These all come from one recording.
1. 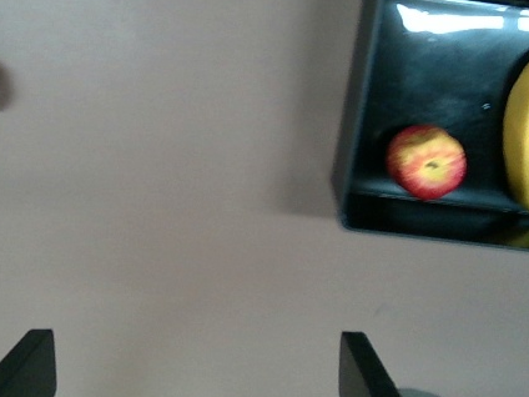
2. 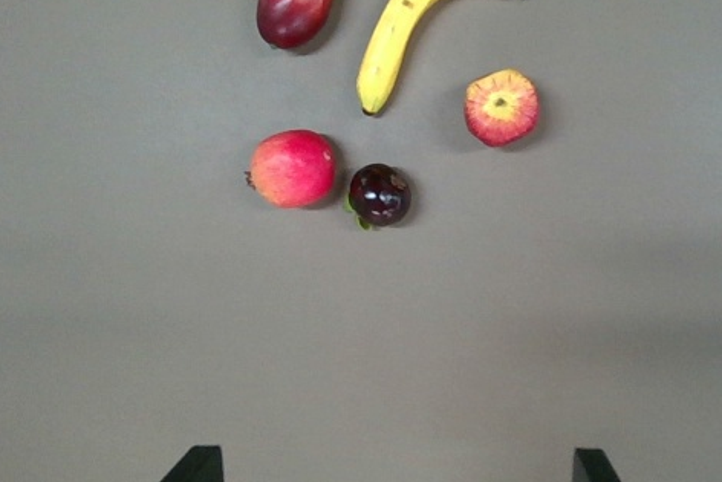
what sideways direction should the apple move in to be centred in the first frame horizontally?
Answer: Left
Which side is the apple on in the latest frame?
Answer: Right
